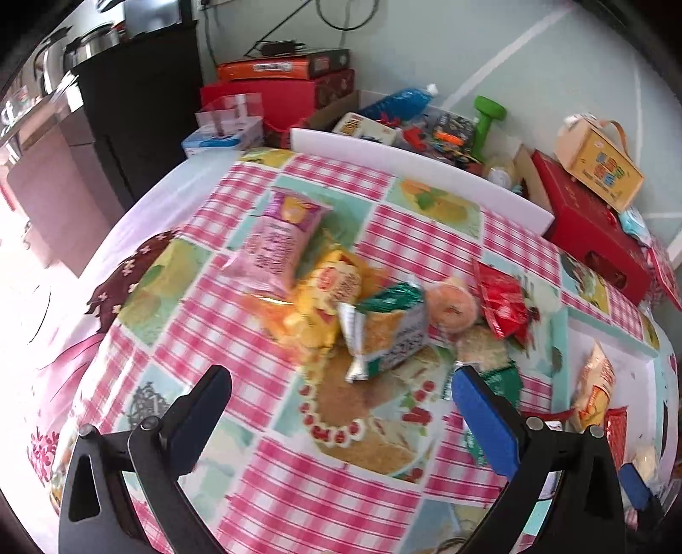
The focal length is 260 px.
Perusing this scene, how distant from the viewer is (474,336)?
190mm

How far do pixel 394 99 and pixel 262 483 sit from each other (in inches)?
24.76

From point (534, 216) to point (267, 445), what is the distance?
0.407 metres

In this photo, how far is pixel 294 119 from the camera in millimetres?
419

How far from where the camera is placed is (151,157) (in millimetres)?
408

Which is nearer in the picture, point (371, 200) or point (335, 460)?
point (335, 460)

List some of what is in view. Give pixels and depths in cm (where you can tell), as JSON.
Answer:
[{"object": "green dumbbell", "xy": [487, 118], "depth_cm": 39.1}, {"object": "black cabinet", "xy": [135, 106]}, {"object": "red packet", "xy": [503, 303], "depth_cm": 18.0}, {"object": "white board", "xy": [426, 169], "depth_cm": 30.6}, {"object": "pink checked cloth", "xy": [298, 489], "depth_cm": 14.3}, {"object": "round orange snack", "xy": [452, 305], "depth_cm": 19.5}]

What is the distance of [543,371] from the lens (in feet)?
0.635

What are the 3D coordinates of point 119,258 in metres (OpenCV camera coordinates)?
(-0.266, -0.043, 0.232)

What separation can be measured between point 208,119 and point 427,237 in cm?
43.3

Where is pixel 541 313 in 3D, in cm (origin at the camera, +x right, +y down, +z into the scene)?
(22.1, 2.3, 22.5)

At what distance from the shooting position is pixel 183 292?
21.9 centimetres

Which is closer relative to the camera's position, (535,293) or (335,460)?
(335,460)

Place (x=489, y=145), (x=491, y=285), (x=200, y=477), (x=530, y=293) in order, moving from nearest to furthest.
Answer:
(x=200, y=477) < (x=491, y=285) < (x=530, y=293) < (x=489, y=145)

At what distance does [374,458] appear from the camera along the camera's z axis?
158 millimetres

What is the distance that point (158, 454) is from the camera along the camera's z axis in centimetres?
4.9

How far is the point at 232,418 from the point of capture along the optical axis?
0.167 metres

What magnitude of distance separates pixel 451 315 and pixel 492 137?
515 mm
